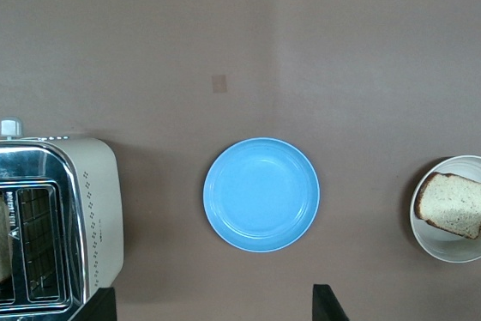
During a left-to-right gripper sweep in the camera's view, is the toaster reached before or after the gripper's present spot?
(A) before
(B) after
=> A
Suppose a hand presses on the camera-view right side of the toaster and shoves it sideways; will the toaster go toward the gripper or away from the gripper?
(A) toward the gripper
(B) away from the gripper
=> B
